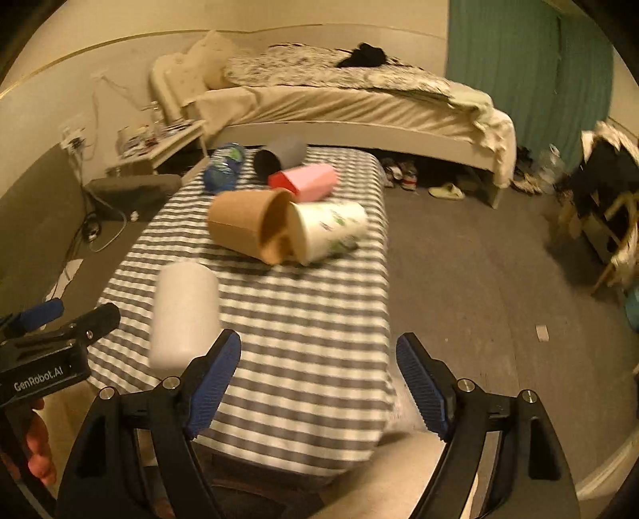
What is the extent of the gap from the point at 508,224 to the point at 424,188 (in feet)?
1.919

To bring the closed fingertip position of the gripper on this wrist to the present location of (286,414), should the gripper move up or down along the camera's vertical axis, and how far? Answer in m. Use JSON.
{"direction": "down", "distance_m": 0.087}

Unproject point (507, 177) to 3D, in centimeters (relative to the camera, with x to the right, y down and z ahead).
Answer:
(107.3, -52.0, 103.6)

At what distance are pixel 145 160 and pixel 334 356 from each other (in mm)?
1092

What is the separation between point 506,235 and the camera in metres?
1.086

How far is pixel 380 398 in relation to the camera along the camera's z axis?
188mm

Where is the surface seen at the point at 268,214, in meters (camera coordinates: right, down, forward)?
(-0.064, -0.068, 0.300)

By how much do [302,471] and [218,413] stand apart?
0.089 metres

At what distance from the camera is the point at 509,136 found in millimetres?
891

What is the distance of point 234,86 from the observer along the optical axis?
117.8 cm

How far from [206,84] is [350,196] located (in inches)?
65.53

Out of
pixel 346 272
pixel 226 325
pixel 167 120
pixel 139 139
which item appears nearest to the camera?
pixel 226 325

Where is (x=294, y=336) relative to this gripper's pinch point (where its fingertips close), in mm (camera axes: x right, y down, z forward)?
(-25, 29, 102)

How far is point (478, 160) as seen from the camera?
1053 mm

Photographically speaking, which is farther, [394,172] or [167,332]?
[394,172]

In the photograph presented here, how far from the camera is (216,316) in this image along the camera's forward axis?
208 millimetres

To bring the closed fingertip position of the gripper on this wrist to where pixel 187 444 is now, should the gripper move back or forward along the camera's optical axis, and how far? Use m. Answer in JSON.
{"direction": "back", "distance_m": 0.081}

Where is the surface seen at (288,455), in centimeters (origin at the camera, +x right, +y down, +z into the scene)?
(-2.5, 15.2, 15.6)

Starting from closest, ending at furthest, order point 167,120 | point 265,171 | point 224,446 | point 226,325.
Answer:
point 224,446 → point 226,325 → point 265,171 → point 167,120

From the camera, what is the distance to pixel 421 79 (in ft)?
2.886

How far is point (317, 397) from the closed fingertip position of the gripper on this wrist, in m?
0.097

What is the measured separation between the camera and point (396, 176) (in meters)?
1.299

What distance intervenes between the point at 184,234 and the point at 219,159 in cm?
14.2

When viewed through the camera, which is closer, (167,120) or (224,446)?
(224,446)

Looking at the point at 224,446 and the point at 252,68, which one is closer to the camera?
the point at 224,446

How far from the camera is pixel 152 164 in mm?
817

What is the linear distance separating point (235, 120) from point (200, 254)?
47.46 inches
